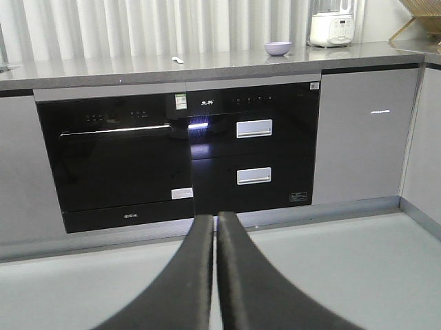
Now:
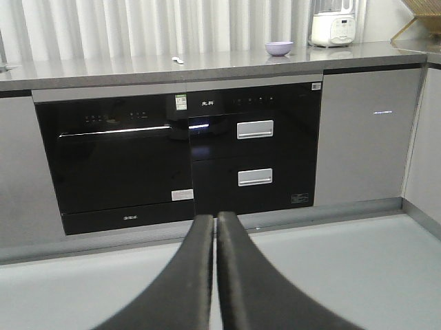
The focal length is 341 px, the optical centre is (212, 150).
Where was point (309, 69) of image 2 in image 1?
[307, 69]
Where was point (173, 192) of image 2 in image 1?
[173, 191]
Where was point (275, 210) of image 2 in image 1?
[274, 208]
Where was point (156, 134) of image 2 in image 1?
[156, 133]
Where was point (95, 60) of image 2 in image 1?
[95, 59]
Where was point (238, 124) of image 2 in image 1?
[238, 123]
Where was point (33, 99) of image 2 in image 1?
[34, 98]
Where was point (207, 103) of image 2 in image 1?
[206, 102]
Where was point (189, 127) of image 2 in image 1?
[188, 126]
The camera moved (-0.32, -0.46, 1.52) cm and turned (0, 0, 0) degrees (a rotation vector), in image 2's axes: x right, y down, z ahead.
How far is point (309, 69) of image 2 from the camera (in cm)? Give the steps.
Match in image 1: (307, 69)
Lens distortion: small
With the camera's turn undone = (307, 69) rotated by (0, 0, 0) degrees = (307, 69)
Parallax in x = 307 − 309 = -2 px, too small to triangulate
Depth by eye ≈ 141.9 cm
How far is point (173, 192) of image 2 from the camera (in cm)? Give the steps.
Match in image 1: (173, 191)
Lens distortion: small
With the camera's turn undone = (173, 191) rotated by (0, 0, 0) degrees = (173, 191)
Parallax in y = 191 − 192 = -1 px, too small to triangulate
Depth by eye ≈ 154.7 cm
